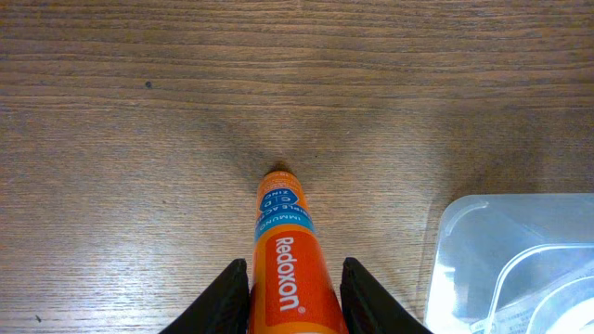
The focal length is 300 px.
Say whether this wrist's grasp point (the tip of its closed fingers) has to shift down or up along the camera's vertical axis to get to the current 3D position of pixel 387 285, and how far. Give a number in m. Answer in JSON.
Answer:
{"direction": "down", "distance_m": 0.049}

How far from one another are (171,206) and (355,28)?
155mm

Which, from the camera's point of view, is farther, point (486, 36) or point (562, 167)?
point (562, 167)

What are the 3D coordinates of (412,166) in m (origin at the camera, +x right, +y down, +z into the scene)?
(0.071, -0.001, 0.185)

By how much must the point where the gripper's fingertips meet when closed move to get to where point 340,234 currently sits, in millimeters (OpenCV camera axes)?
(29, 10, 104)

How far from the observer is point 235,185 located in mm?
190

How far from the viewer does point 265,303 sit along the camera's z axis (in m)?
0.08

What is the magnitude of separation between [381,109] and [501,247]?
0.09 metres

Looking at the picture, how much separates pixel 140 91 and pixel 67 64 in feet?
0.14

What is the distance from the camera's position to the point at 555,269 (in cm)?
10.8

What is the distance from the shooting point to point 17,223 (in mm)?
198

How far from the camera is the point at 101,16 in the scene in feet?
0.53

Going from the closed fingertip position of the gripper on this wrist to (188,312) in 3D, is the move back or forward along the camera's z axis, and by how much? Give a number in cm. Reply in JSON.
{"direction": "back", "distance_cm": 3.2}

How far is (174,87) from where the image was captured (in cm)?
17.3

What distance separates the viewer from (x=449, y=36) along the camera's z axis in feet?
0.54

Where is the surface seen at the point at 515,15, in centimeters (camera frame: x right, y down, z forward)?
(11.7, -8.2, 16.1)

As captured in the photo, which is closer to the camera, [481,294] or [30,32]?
[481,294]

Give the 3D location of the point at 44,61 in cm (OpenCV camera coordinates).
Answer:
(-14.4, -6.0, 16.9)

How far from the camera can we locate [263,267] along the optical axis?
9.3 cm

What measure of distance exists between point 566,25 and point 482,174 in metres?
0.09

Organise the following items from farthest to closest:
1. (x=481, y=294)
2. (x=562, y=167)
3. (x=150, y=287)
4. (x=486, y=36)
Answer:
(x=150, y=287) → (x=562, y=167) → (x=486, y=36) → (x=481, y=294)

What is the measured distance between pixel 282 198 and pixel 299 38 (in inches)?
3.53

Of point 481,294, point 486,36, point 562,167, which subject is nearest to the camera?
point 481,294

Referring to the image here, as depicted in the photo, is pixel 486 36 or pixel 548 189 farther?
pixel 548 189

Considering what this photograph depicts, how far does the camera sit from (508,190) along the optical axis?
0.623 ft

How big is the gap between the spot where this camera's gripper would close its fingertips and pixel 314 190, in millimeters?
98

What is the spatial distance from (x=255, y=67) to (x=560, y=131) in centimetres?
18.4
